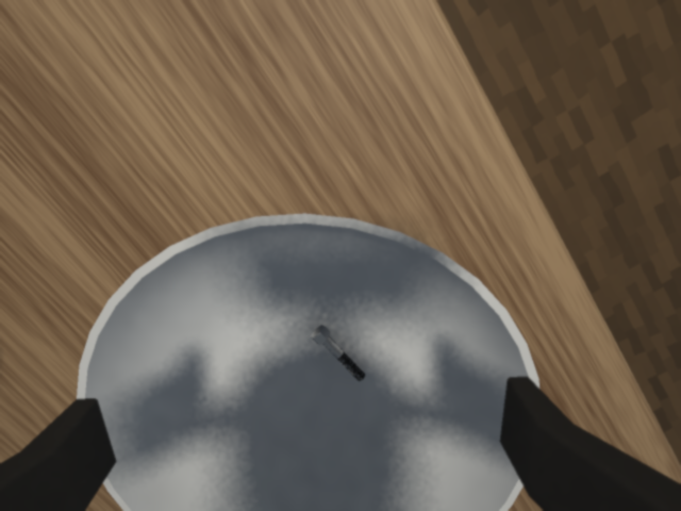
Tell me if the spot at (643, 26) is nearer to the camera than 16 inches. No
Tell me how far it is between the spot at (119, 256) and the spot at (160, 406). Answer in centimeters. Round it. ~7 centimeters
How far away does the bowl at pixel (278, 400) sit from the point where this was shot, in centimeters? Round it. ~20 centimeters
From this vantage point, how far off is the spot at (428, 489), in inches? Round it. ~7 inches
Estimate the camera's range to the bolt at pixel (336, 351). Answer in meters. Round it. ~0.18 meters
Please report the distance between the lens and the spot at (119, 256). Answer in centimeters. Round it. ~18 centimeters
